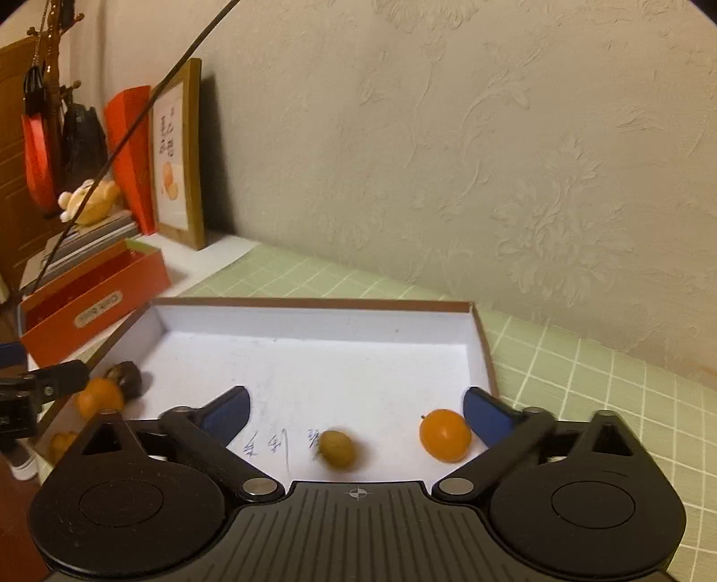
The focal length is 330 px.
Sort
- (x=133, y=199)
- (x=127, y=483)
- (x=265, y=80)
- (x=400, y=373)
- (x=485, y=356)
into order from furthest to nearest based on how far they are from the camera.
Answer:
(x=133, y=199)
(x=265, y=80)
(x=400, y=373)
(x=485, y=356)
(x=127, y=483)

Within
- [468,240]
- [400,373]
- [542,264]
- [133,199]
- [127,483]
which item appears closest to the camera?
[127,483]

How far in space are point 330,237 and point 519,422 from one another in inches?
15.21

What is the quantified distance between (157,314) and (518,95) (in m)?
0.411

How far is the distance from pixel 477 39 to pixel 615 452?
315 mm

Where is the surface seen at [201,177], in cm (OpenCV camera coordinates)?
(-31.4, -26.7, 57.5)

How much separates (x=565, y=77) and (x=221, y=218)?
1.988 feet

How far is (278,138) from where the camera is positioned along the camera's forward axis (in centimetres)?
41.1

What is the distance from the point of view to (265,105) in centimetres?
39.2

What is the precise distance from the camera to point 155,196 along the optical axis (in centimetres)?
61.4

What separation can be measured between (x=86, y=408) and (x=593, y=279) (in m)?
0.447

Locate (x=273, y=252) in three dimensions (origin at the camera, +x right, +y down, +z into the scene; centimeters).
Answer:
(-12.2, -8.3, 45.9)

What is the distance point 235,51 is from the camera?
1.204 ft

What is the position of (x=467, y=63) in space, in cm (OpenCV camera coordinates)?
(9.7, -22.2, 22.8)

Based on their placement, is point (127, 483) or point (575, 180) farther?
point (575, 180)

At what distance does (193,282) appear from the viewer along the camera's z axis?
42.3 cm

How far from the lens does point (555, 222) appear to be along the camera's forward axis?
10.09 inches

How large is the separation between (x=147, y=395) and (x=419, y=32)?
1.377 feet

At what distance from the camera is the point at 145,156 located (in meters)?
0.579

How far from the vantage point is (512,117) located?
0.233 m

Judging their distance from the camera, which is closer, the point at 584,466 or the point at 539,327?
the point at 584,466

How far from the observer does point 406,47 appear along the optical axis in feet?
0.817

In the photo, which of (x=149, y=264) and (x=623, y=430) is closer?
(x=623, y=430)
